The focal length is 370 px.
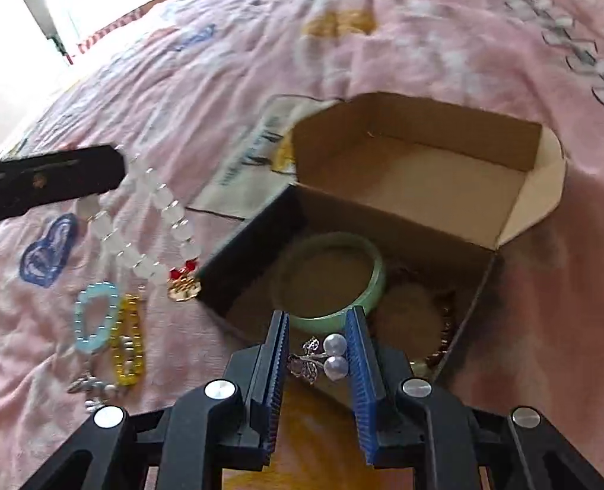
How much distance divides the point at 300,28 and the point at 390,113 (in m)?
0.326

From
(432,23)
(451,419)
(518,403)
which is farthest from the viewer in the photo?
(432,23)

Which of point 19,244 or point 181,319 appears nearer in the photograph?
point 181,319

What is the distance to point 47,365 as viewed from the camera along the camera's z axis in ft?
0.880

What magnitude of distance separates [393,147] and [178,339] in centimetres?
21.5

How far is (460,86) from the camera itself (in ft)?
0.975

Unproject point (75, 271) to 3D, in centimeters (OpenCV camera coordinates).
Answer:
(-24.0, 3.0, 33.2)

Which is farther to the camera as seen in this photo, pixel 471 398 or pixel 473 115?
pixel 473 115

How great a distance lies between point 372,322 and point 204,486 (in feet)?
0.534

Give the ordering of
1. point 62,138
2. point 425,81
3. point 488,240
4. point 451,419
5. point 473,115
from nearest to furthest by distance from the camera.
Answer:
point 451,419 < point 488,240 < point 473,115 < point 425,81 < point 62,138

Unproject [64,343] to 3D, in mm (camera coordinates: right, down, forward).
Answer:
(-221, 94, 279)

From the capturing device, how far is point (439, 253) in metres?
0.194

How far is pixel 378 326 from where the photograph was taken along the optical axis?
0.202 metres

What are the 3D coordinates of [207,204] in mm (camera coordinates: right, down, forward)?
(-82, -34, 306)

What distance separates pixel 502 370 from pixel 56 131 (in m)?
0.855

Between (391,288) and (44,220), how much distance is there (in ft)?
1.515

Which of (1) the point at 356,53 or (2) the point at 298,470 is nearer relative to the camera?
(2) the point at 298,470

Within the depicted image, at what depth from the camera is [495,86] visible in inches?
11.07

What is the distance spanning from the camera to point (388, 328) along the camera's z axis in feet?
0.653

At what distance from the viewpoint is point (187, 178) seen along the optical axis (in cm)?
33.8

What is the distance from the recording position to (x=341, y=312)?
0.662 feet

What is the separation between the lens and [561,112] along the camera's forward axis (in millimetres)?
243

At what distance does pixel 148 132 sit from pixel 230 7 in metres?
0.538
